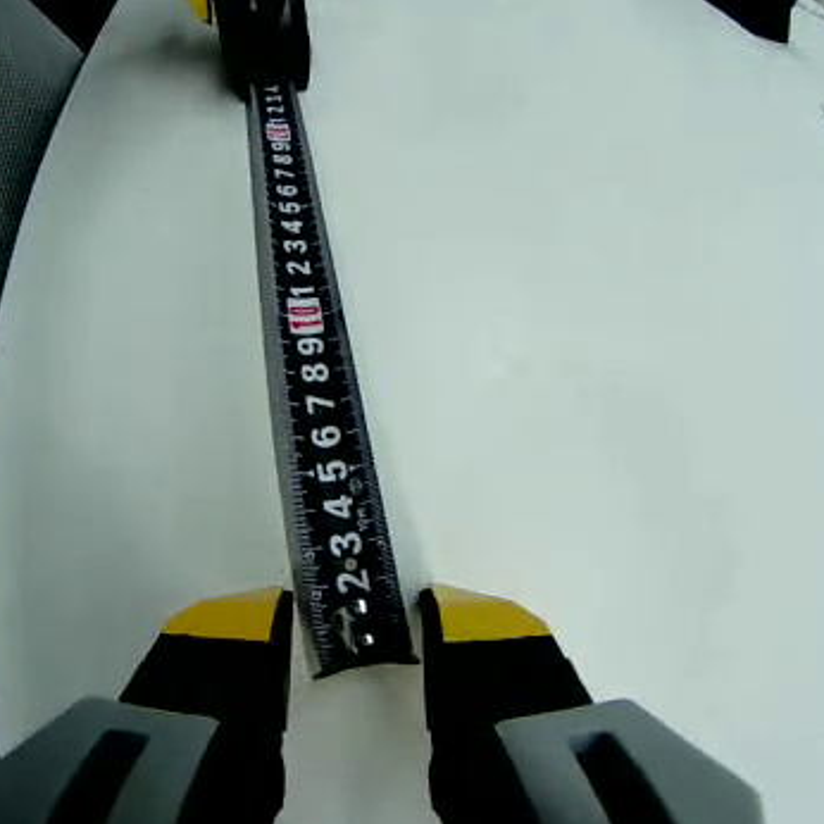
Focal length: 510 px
Q1. How far away does the tape measure sit from the point where this was shot?
A1. 4.5 inches

Q2. How wide should I open the fingers to get around the tape measure?
A2. 1.0 inches

